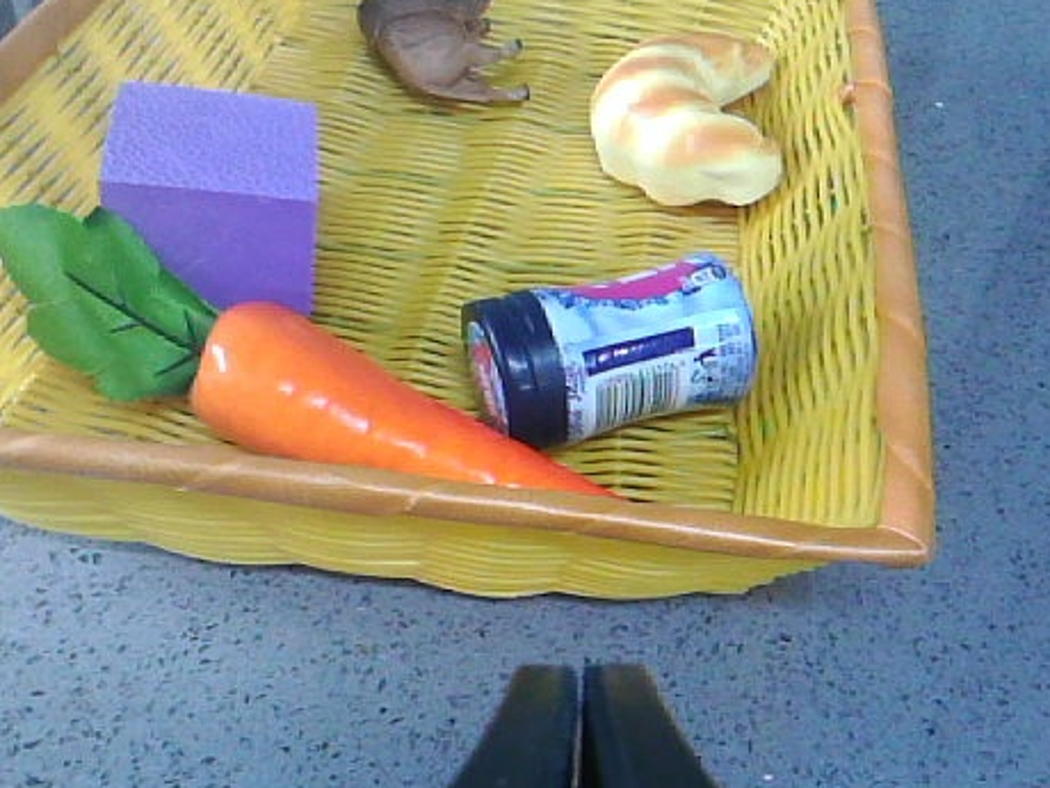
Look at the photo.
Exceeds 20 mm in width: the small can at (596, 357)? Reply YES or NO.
YES
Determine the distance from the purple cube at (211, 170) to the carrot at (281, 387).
73 mm
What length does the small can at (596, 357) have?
84 mm
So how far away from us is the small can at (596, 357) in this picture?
321 mm
